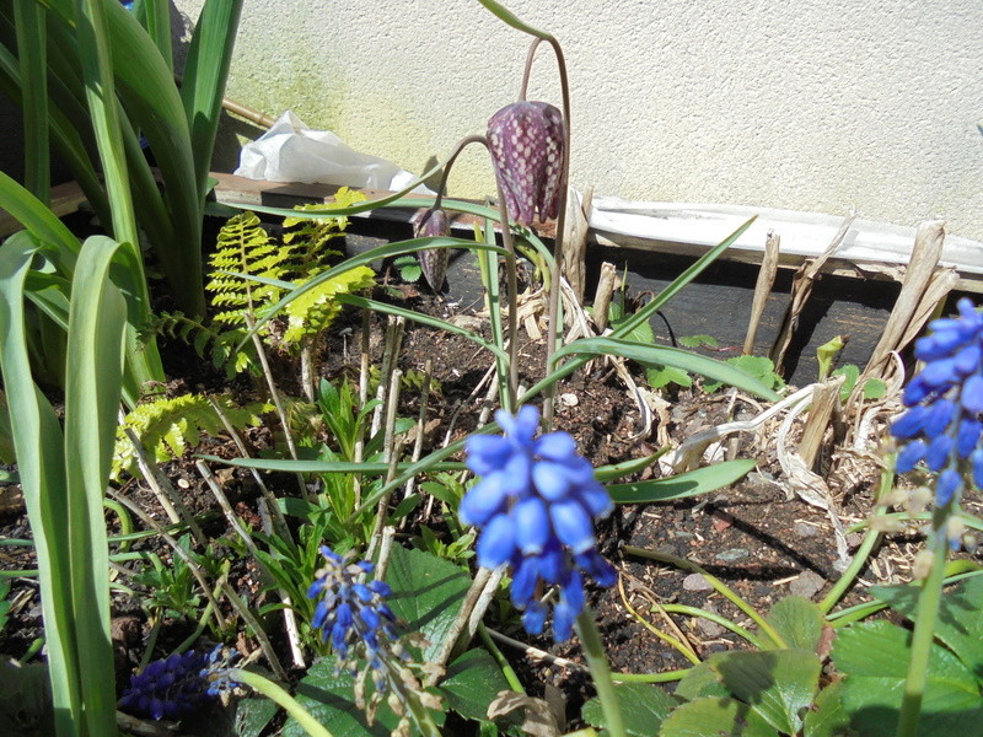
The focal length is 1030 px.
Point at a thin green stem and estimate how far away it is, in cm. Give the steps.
Pixel: (715, 585)
Opposite edges: (626, 545), (788, 645)
Apparent size = sqrt((788 - 626)^2 + (645 - 545)^2) = 190 px
Real size: about 9.6 cm
Distance = focal length * real size / apparent size = 1030 * 9.6 / 190 = 52.0 cm
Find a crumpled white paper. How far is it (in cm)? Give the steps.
Pixel: (317, 160)
Opposite edges: (243, 148), (430, 192)
Apparent size = sqrt((430 - 243)^2 + (192 - 148)^2) = 192 px
Real size: about 15.3 cm
Distance = focal length * real size / apparent size = 1030 * 15.3 / 192 = 82.1 cm
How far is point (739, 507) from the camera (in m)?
0.599
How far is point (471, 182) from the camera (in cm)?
87.9
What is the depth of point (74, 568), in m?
0.401
